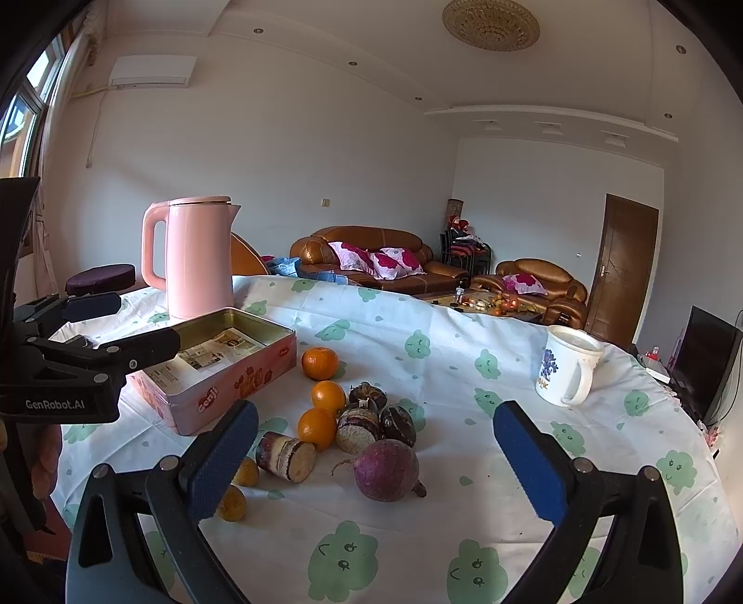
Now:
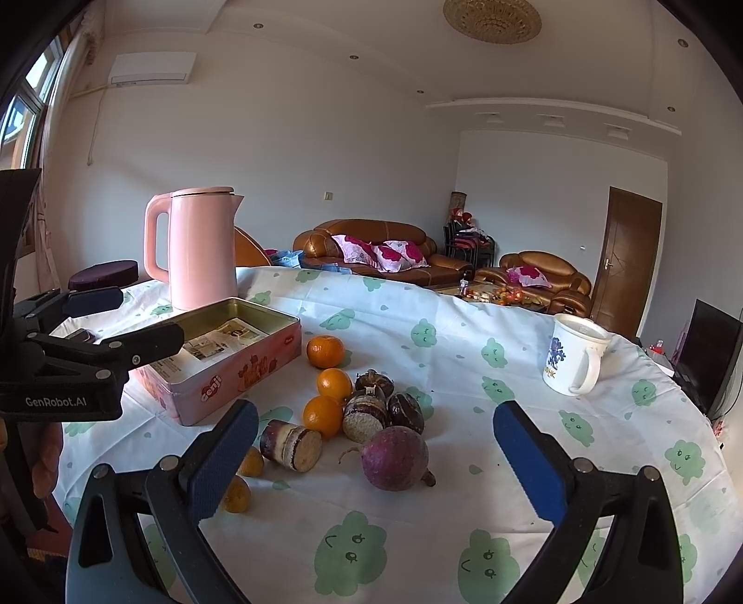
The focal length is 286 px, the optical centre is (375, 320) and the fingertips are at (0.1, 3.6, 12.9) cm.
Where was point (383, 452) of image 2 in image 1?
[374, 464]
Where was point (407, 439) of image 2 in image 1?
[398, 452]
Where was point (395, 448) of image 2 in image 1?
[386, 461]
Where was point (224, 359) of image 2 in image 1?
[220, 370]
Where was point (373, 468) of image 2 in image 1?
[364, 480]
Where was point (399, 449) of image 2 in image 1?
[390, 462]
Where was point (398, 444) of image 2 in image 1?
[389, 457]
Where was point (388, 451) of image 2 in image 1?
[379, 463]
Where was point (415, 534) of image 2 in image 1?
[405, 543]
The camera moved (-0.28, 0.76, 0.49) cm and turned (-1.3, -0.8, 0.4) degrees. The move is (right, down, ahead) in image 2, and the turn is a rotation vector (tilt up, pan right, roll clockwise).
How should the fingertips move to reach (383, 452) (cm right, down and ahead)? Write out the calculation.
Same point in image 1: (374, 464)
Lens distortion: small
Corrected for the turn = (374, 464) rotated by (1.3, 0.8, -0.4) degrees = (379, 456)
Parallax in x = 379 - 383 = -4 px, too small to triangulate
Depth by eye ≈ 17.9 cm
Right of the camera ≈ 0.6 cm
Down from the camera ≈ 9.0 cm
Offset = (right, down, depth) - fingertips = (0.6, 9.0, 17.9) - (0.1, 3.6, 12.9) = (0.5, 5.4, 5.0) cm
Between the fingers? no
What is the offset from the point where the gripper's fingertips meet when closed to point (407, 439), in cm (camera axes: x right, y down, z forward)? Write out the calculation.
Same point in image 1: (398, 452)
Lens distortion: small
Corrected for the turn = (398, 452) rotated by (1.3, 0.8, -0.4) degrees = (403, 444)
Parallax in y = 444 - 439 = 5 px, too small to triangulate
Depth by eye ≈ 18.7 cm
Right of the camera ≈ 2.3 cm
Down from the camera ≈ 8.3 cm
Offset = (right, down, depth) - fingertips = (2.3, 8.3, 18.7) - (0.1, 3.6, 12.9) = (2.2, 4.7, 5.8) cm
Between the fingers? no
